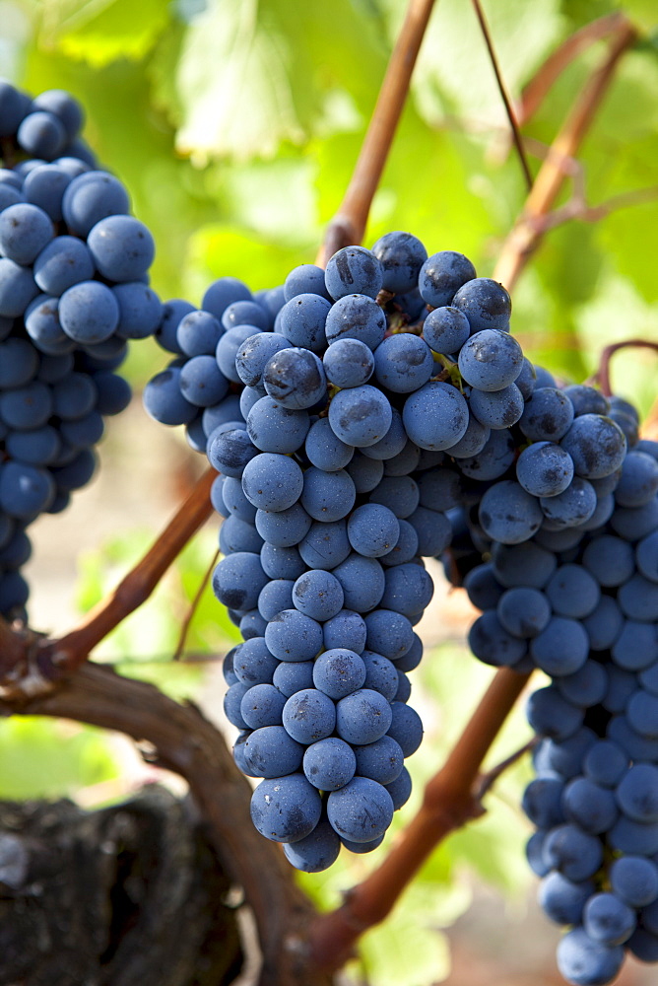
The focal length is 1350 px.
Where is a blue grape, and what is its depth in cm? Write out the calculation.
Location: (286, 808)
Edges: (251, 814), (321, 802)
Size in pixels = √((321 − 251)² + (814 − 802)²) = 71 px
Real size ≈ 1.3 cm
Distance from the camera = focal length × real size ÷ size in pixels = 1350 × 1.3 ÷ 71 = 24.7 cm
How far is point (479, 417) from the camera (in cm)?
25.2
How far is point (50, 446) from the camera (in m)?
0.318
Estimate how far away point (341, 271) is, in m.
0.249
